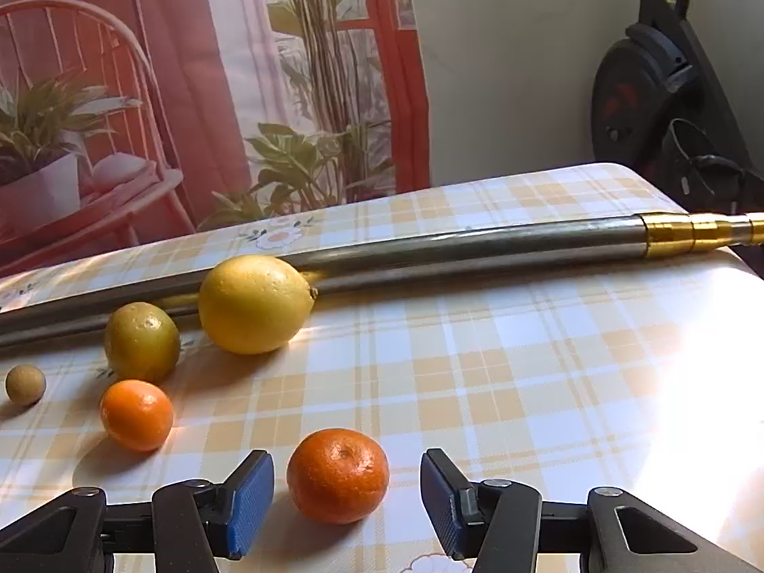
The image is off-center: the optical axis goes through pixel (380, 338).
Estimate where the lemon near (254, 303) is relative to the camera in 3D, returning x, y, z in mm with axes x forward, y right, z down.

(259, -48, -19)

